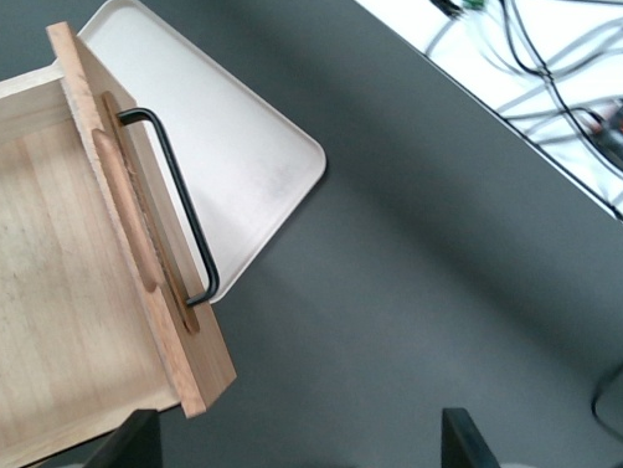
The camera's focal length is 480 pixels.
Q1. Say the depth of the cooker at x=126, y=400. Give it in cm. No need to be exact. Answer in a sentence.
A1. I can't see the cooker here.

